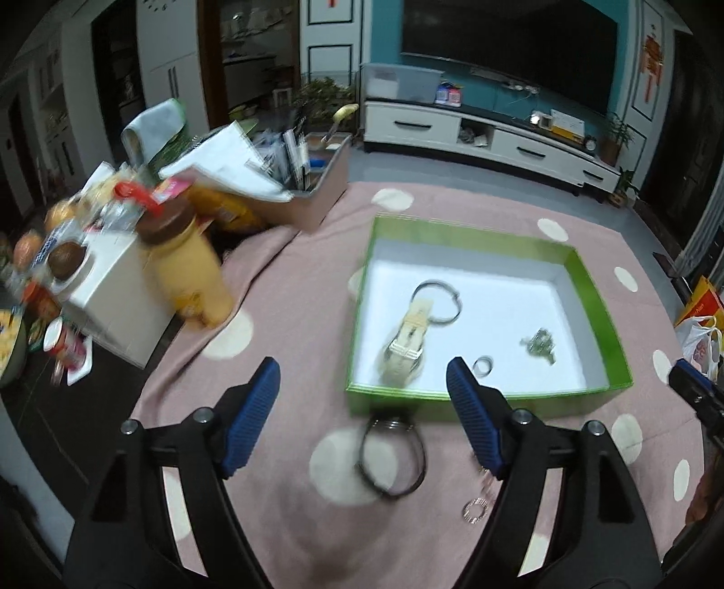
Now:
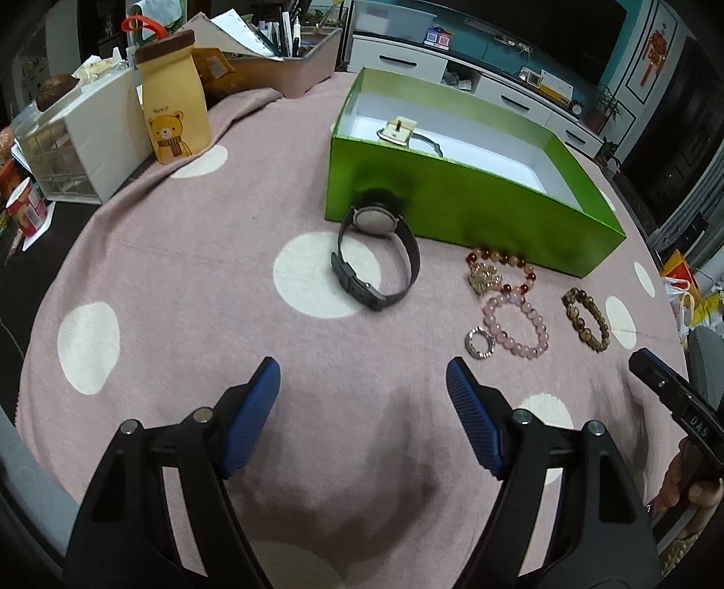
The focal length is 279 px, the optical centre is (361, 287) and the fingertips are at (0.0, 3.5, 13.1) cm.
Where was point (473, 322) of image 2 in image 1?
[471, 495]
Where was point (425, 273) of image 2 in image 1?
[434, 460]
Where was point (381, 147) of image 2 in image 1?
[393, 393]
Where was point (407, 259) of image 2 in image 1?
[419, 454]
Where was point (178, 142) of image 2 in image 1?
[201, 316]
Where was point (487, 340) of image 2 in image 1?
[481, 508]
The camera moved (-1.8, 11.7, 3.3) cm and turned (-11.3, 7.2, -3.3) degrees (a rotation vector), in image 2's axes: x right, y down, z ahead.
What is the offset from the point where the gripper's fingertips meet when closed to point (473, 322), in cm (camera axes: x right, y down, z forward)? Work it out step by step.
Match in image 1: (471, 495)
Lens distortion: too large to triangulate
Depth ≈ 18.1 cm
Right of the camera ≈ 7.7 cm
Down from the camera ≈ 2.4 cm
From the fingertips = (right, down, depth) - fingertips = (7.7, 2.4, 18.1) - (0.0, 3.5, 13.1) = (7.7, -1.1, 5.0) cm
Is that point where the fingertips would close? no
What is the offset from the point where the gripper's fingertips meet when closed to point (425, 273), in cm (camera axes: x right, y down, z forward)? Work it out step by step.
Match in image 1: (434, 460)
Lens distortion: too large to triangulate
Depth ≈ 19.6 cm
Right of the camera = (x - centre x) × depth / focal length = (425 - 361) × 19.6 / 279 = 4.5 cm
Down from the camera = (y - centre y) × depth / focal length = (273 - 287) × 19.6 / 279 = -1.0 cm
From the fingertips = (right, down, depth) - fingertips = (4.5, -1.0, 19.6) - (0.0, 3.5, 13.1) = (4.5, -4.5, 6.5) cm
Is that point where the fingertips would close? no
